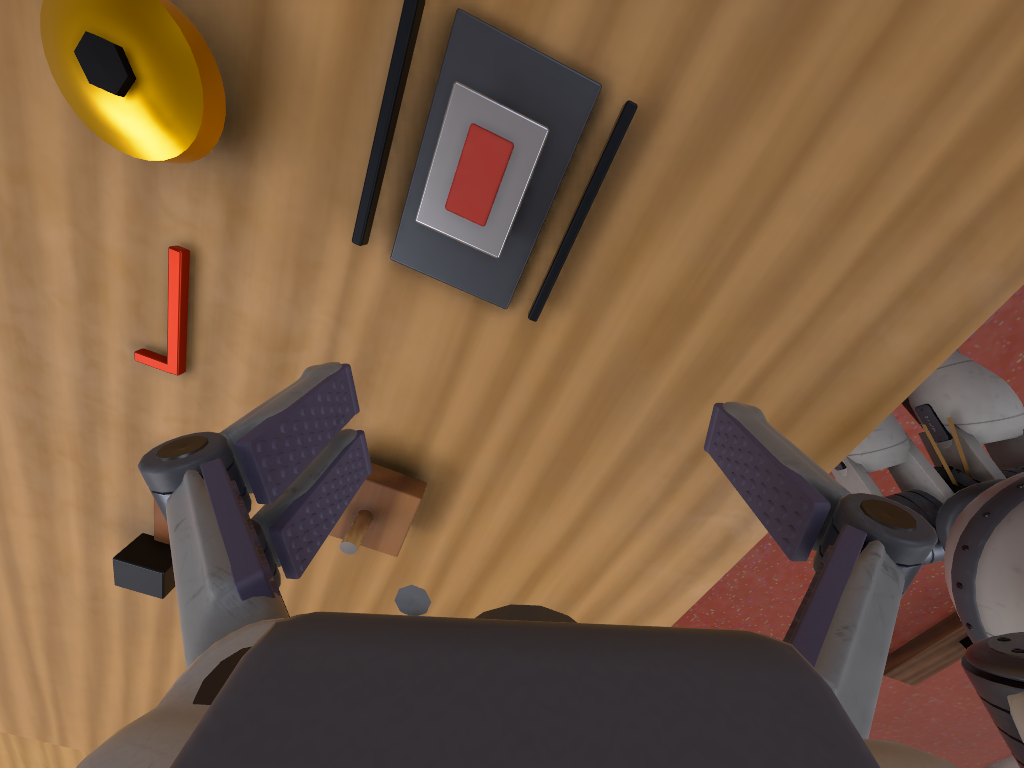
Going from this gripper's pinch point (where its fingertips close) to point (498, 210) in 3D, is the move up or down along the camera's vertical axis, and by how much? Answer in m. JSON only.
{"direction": "up", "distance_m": 0.124}

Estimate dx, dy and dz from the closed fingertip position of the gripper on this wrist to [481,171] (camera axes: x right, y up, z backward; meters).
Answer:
(-0.025, 0.142, -0.096)

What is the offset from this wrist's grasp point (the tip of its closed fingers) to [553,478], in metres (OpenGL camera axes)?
(0.036, -0.084, -0.257)

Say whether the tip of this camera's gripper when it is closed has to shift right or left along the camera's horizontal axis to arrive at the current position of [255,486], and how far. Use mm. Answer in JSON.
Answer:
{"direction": "left", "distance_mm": 67}

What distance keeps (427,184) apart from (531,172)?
0.065m

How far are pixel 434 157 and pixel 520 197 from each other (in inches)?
2.23

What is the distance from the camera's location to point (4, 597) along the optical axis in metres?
0.528

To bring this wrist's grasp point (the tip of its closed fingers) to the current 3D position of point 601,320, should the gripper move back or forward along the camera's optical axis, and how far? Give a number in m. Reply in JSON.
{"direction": "forward", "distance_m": 0.183}

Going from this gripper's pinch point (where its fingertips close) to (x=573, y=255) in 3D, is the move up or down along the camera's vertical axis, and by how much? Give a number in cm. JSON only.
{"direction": "up", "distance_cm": 11.4}

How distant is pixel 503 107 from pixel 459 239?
0.077m

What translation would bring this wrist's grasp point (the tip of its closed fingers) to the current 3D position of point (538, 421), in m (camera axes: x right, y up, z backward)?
(0.019, -0.022, -0.228)

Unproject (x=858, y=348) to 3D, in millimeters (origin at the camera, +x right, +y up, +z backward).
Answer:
(290, 30, -314)

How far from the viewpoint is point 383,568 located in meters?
0.462

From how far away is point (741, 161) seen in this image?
261 mm

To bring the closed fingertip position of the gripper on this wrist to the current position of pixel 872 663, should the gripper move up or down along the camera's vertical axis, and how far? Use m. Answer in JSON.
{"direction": "down", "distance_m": 0.029}

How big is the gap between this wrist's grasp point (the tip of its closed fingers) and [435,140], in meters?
0.227

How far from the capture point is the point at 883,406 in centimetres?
33.6

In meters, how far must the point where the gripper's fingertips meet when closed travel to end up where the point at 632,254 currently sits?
0.214

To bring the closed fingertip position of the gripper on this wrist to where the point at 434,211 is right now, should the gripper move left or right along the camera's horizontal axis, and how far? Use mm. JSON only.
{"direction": "left", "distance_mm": 56}

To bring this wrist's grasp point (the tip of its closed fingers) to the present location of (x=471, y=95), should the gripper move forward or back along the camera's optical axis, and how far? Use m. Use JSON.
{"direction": "forward", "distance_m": 0.082}
